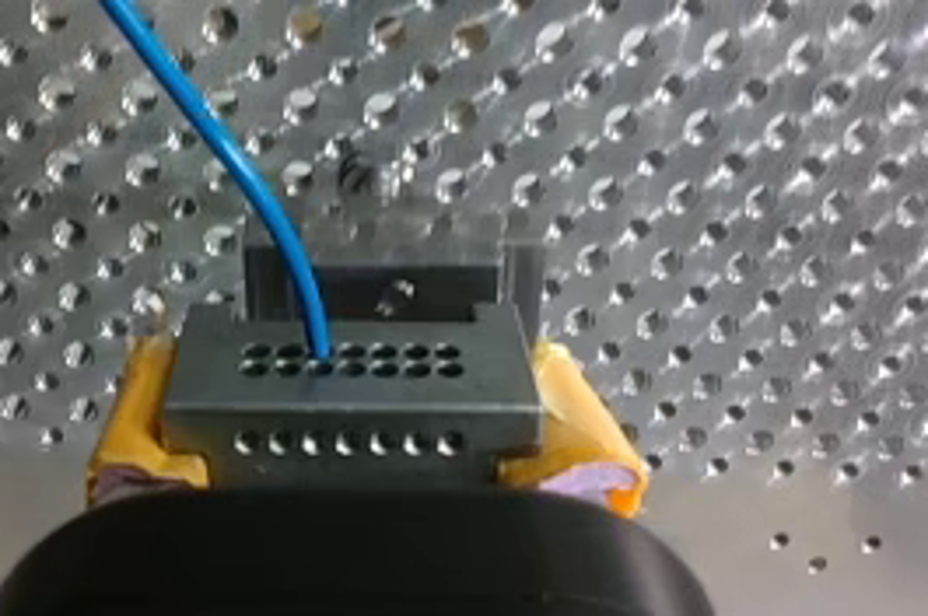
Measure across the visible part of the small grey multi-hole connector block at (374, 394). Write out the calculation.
True span ~ 4.0 cm
Edges: (169, 397), (537, 392)
Span in the image = sqrt((537 - 169)**2 + (397 - 392)**2) = 368 px
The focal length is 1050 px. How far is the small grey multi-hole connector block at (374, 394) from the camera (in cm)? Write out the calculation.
Distance = focal length * true span / span in the image = 1050 * 4.0 / 368 = 11.4 cm
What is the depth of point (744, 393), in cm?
31.1
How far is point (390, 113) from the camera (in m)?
0.27
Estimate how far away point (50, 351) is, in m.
0.31
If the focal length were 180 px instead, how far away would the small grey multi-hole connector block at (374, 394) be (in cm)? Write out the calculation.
Distance = focal length * true span / span in the image = 180 * 4.0 / 368 = 2.0 cm
